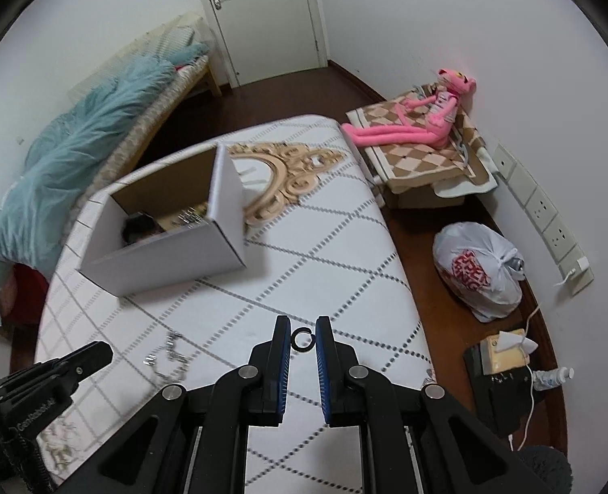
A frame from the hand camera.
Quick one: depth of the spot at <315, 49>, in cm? 175.9 centimetres or so.
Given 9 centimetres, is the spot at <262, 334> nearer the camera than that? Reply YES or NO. NO
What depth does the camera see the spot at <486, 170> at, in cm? I'd estimate 53.9 centimetres.
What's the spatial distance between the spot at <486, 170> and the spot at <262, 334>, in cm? It's about 71.0 centimetres.
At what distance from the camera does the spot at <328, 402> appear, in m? That's 0.065 metres.
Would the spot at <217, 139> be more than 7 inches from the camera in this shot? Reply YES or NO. YES
